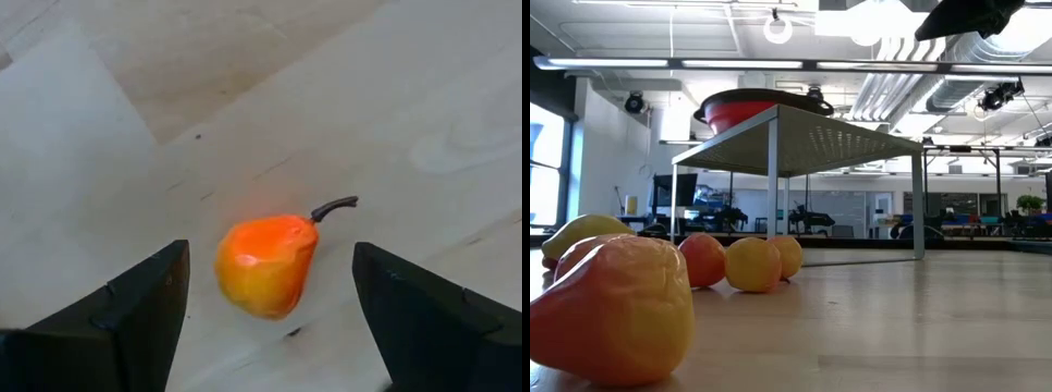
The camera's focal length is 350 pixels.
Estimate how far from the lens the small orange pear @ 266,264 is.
4.0 inches

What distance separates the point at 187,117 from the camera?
4.2 inches

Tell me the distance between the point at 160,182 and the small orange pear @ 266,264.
1.7 inches

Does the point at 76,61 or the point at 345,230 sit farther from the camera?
The point at 345,230

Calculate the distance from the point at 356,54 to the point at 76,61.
3.3 inches

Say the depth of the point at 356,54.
4.3 inches

